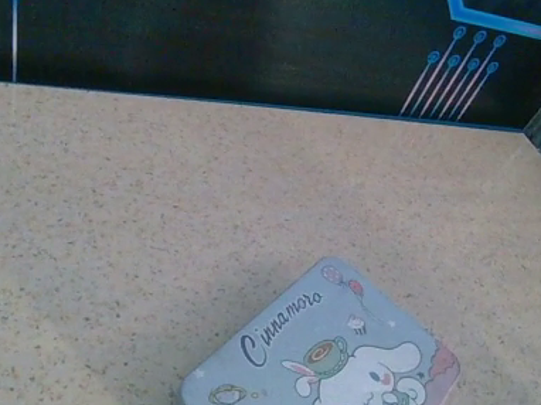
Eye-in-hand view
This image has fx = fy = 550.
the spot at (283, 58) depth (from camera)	67.2 centimetres.
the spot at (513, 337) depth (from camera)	53.5 centimetres.
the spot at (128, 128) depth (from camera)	56.7 centimetres.
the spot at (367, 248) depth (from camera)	55.8 centimetres.
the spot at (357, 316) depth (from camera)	38.6 centimetres.
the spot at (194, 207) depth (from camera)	51.7 centimetres.
